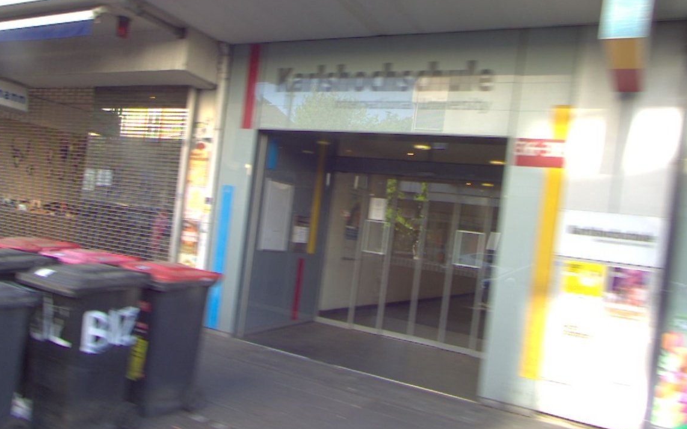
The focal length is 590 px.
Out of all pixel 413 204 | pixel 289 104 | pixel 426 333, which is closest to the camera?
pixel 289 104

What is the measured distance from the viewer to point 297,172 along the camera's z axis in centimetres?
783

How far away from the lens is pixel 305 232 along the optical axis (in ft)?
26.8

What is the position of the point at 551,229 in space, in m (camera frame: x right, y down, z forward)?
(1.84, 0.14, 5.56)

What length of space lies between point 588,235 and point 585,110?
42.0 inches

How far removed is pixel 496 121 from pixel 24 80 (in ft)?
21.7

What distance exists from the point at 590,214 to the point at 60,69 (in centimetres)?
655

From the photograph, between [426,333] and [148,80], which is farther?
[426,333]

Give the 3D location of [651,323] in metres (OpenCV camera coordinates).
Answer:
(2.52, 0.88, 5.22)

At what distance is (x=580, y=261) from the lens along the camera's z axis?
5443 millimetres

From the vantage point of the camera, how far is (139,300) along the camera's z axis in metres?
3.81

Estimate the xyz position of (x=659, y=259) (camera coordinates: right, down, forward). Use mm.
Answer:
(2576, 367, 5223)

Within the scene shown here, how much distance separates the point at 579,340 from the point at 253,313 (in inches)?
143

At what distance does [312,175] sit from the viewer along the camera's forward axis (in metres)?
8.27

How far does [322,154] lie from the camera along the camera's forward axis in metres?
8.47

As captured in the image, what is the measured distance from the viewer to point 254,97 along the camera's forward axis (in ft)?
23.1

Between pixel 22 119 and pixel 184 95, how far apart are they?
429 cm

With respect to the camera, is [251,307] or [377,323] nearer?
[251,307]

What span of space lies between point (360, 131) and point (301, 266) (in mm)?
2540

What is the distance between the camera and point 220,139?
7.18 meters

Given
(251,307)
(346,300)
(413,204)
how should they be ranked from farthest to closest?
(413,204) → (346,300) → (251,307)

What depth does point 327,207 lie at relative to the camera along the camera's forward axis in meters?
8.85

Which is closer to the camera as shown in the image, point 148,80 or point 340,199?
point 148,80
